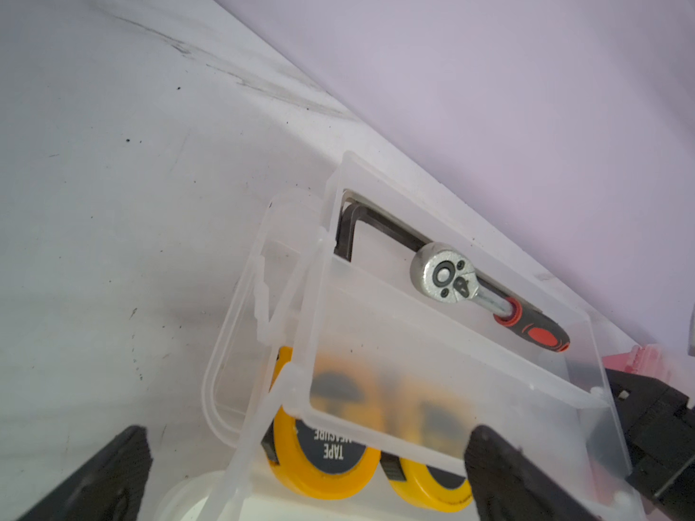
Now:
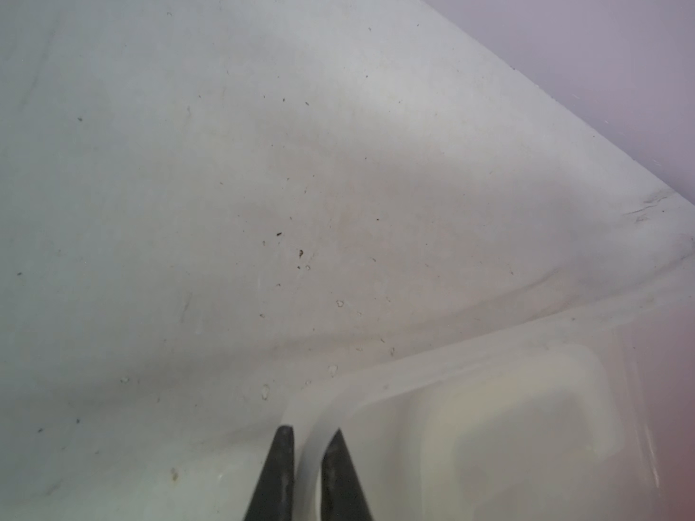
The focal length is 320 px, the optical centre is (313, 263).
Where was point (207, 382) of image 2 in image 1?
[243, 324]
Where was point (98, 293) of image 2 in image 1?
[196, 267]
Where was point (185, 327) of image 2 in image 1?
[235, 293]
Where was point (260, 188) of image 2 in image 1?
[280, 230]
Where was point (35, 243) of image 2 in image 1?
[170, 238]
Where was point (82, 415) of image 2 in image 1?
[183, 325]
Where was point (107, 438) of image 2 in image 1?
[193, 339]
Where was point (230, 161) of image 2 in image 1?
[265, 213]
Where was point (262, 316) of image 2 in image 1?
[274, 296]
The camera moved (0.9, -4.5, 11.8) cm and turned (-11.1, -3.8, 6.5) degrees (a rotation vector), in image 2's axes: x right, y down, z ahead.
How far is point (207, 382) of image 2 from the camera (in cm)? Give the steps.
Same point in image 1: (243, 324)
Lens distortion: small
Corrected for the turn = (243, 324) rotated by (11.1, 3.8, -6.5) degrees = (270, 267)
Disparity in y = 267 − 382 = -115 px
Pixels from centre = 267 − 263 = 4 px
Depth = (focal length × move down − pixels from centre × move ahead) ÷ disparity = (320 × (-4.5) − 4 × 11.8) ÷ (-115) = (-1440 − 47.2) ÷ (-115) = -1487.2 ÷ (-115) = 12.9 cm
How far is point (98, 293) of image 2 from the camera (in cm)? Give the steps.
Same point in image 1: (196, 267)
Lens distortion: small
Corrected for the turn = (196, 267) rotated by (11.1, 3.8, -6.5) degrees = (216, 217)
Disparity in x = 216 − 98 = 118 px
Pixels from centre = 216 − 313 = -97 px
Depth = (focal length × move right − pixels from centre × move ahead) ÷ disparity = (320 × 0.9 − (-97) × 11.8) ÷ 118 = (288 − (-1144.6)) ÷ 118 = 1432.6 ÷ 118 = 12.1 cm
